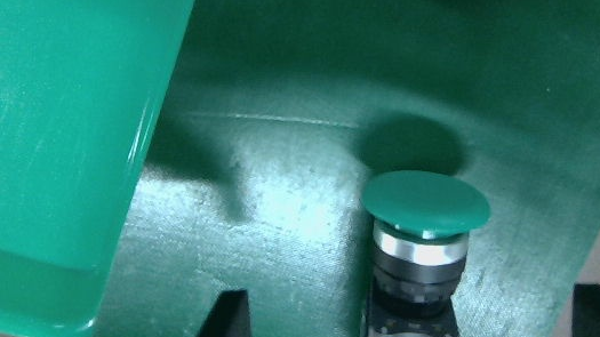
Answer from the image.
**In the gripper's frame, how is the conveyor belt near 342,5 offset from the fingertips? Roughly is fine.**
It's 2 cm left, 9 cm up and 1 cm forward.

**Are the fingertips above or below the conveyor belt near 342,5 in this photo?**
The fingertips appear below the conveyor belt near 342,5 in the photo.

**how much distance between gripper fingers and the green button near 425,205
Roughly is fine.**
It's 3 cm.

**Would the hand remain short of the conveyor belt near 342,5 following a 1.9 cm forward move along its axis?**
No

